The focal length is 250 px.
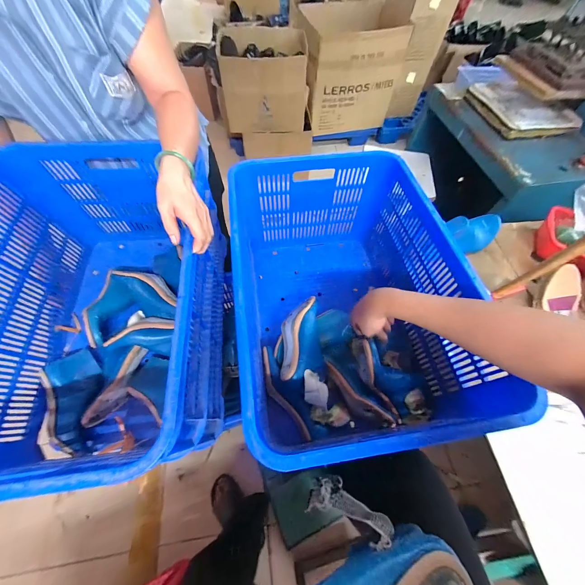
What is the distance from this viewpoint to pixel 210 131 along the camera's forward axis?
220.9 cm

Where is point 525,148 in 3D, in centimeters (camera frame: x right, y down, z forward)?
(87.3, -54.2, 94.5)

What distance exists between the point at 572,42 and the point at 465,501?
5.499ft

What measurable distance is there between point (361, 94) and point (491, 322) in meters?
2.213

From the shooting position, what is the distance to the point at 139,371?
63.9 cm

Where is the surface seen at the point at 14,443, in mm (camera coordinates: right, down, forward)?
(-546, 297, 494)

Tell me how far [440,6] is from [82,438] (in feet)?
9.865

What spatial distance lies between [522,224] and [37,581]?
220.1 cm

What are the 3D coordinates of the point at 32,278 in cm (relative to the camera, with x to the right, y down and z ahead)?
(-58.9, -3.1, 57.0)

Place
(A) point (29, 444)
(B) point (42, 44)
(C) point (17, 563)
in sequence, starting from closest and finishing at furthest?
1. (B) point (42, 44)
2. (A) point (29, 444)
3. (C) point (17, 563)

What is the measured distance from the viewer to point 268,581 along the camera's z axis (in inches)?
35.75

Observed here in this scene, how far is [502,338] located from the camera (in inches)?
12.73

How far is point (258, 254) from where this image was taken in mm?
833

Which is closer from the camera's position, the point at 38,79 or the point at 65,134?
the point at 38,79

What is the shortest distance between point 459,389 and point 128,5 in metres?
0.877

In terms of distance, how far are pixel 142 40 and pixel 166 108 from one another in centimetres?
10.0

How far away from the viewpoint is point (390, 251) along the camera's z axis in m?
0.700

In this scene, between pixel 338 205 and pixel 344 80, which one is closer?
pixel 338 205

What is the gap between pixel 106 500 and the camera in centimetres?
111.5

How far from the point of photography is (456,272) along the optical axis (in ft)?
1.543

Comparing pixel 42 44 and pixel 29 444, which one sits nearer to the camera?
pixel 42 44

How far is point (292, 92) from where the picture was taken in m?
1.420

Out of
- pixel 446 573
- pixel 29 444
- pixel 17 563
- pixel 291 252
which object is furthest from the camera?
pixel 17 563
